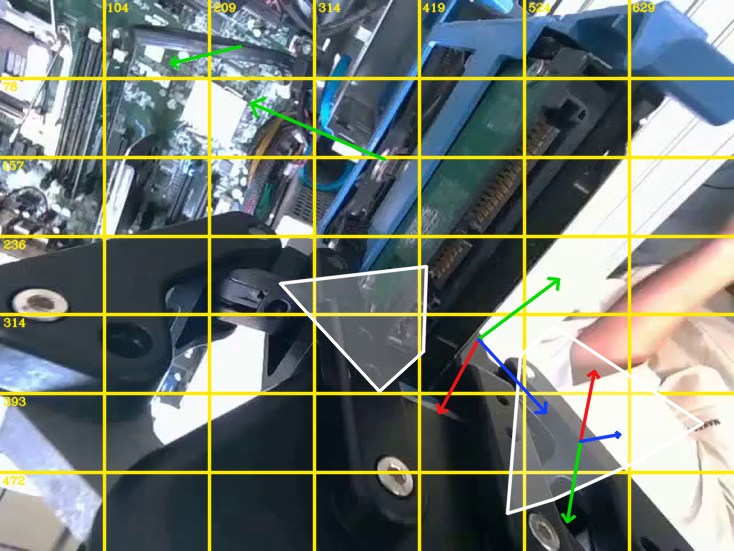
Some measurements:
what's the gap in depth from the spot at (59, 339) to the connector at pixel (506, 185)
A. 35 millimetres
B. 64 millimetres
A. 35 millimetres
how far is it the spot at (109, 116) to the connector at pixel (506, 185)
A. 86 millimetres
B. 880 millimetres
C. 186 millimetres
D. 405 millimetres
D. 405 millimetres
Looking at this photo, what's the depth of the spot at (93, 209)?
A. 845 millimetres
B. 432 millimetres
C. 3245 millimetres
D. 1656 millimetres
B. 432 millimetres
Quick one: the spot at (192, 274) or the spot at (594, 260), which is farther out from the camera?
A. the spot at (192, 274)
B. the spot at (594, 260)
B. the spot at (594, 260)
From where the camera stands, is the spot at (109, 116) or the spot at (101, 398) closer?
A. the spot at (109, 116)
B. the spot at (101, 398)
B. the spot at (101, 398)
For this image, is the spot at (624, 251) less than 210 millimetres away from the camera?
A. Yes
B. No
B. No
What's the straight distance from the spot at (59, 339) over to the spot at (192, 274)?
28 millimetres.
